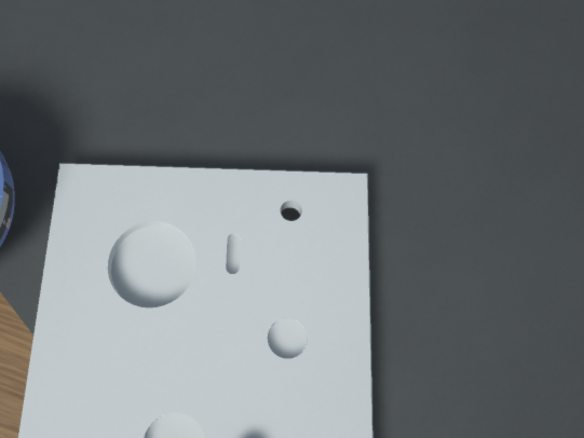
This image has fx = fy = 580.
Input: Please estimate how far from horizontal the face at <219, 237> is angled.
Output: 0°.
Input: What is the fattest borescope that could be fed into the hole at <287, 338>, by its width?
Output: 1.8 centimeters.
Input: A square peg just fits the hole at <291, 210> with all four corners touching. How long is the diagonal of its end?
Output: 1.0 centimeters.
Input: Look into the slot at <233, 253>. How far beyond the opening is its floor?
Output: 0.4 centimeters.
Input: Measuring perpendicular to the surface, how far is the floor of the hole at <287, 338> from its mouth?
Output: 0.4 centimeters.
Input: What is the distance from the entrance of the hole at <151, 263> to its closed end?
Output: 0.7 centimeters.
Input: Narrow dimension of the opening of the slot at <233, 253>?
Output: 0.6 centimeters.
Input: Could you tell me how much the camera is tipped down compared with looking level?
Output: 73°.
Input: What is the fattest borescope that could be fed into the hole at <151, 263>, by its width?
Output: 4.0 centimeters.
